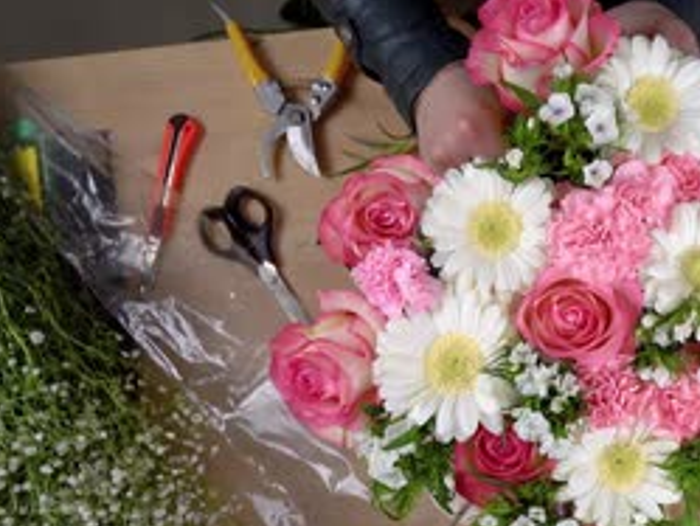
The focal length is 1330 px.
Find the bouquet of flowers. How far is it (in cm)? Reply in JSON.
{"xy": [594, 310], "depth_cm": 65.9}
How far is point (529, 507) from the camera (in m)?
0.739
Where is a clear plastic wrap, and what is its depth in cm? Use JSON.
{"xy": [184, 333], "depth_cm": 102.8}
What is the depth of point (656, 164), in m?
0.692
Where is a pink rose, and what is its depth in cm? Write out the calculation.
Position in the image: (330, 364)
Opposite edges: (319, 437), (341, 291)
Apparent size = √((341 - 319)² + (437 - 291)²) = 148 px
Actual size ≈ 8.1 cm
Distance from the camera = focal length · actual size / apparent size = 1330 · 8.1 / 148 = 72.8 cm
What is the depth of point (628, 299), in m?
0.675
